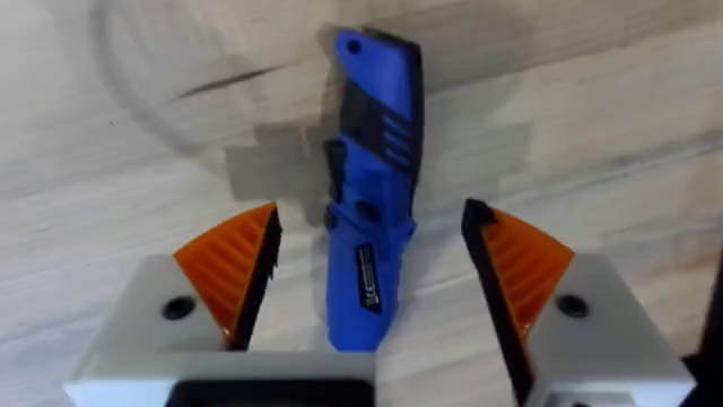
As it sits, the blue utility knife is 44 millimeters tall.
